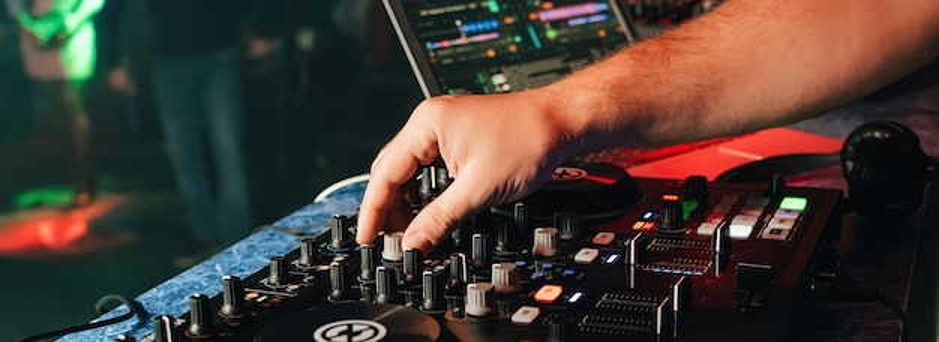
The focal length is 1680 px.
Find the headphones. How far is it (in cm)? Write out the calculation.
Pixel: (864, 170)
Opposite edges: (719, 176), (935, 171)
Span in the image = √((935 − 719)² + (176 − 171)²) = 216 px
Actual span ≈ 19.0 cm
Distance from the camera = focal length × actual span / span in the image = 1680 × 19.0 / 216 = 147.8 cm
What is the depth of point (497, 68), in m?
1.677
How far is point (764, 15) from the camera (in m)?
1.242
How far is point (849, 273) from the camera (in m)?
1.358
